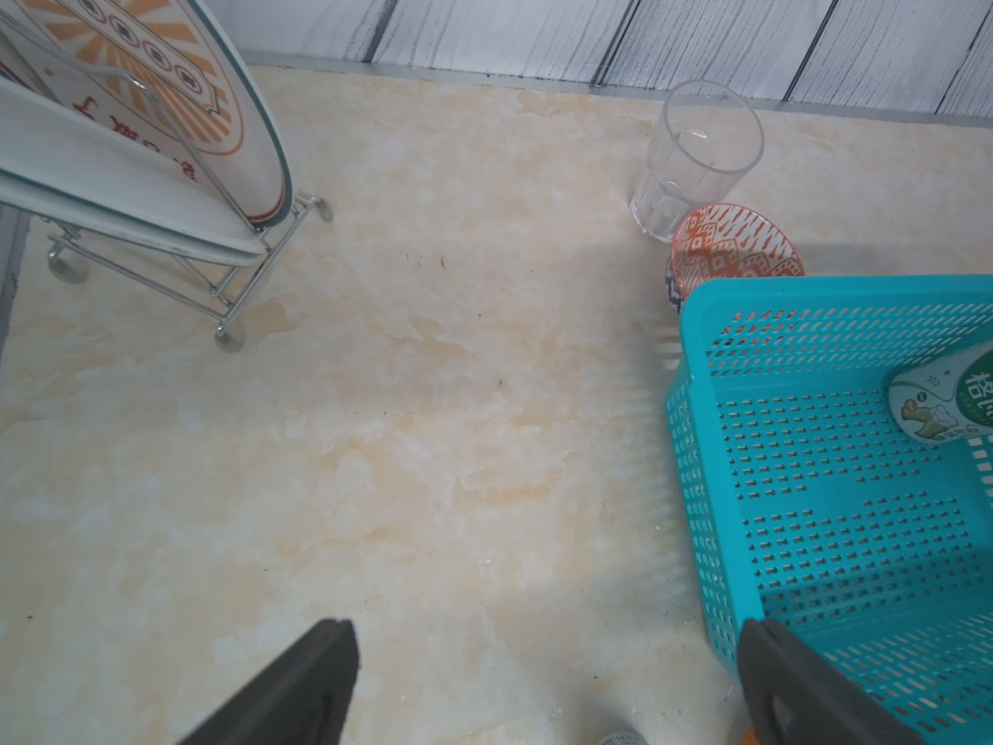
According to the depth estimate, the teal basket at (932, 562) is 344 mm from the camera.
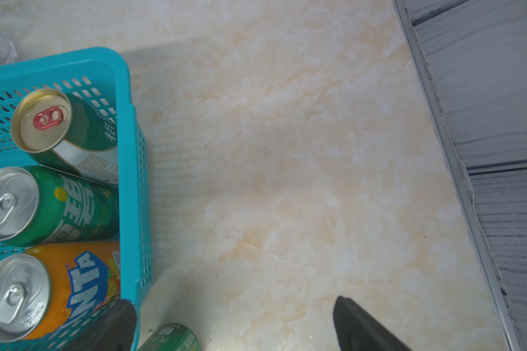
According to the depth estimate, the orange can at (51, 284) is 150 mm from the camera.
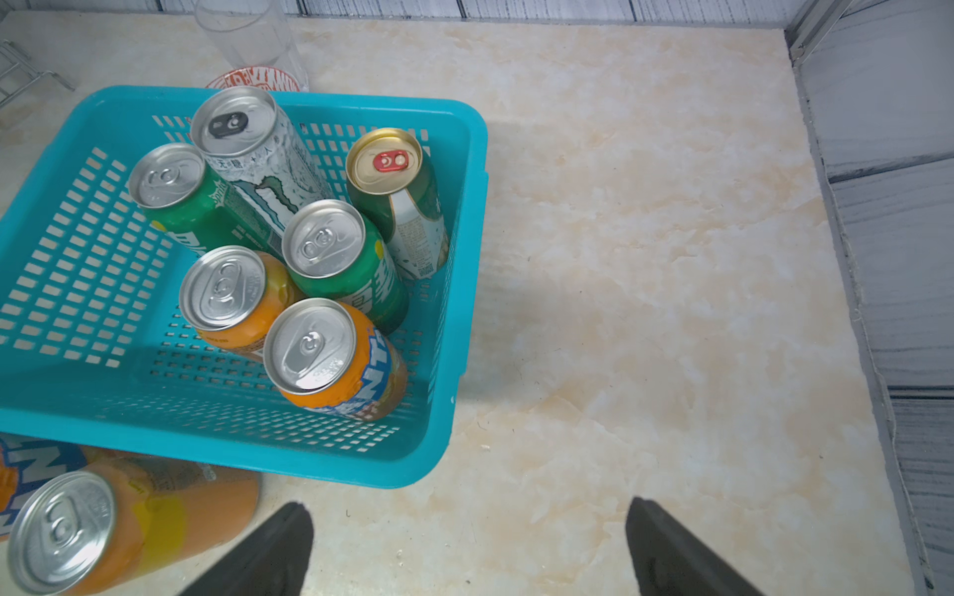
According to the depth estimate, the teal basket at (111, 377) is 288 mm from the camera.
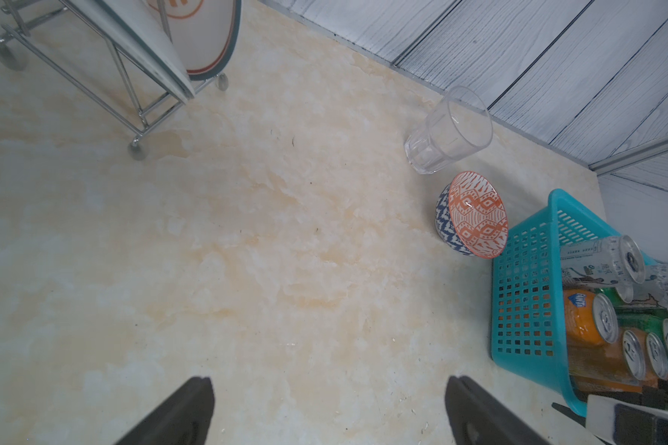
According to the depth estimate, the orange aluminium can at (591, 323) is 310 mm from the camera.
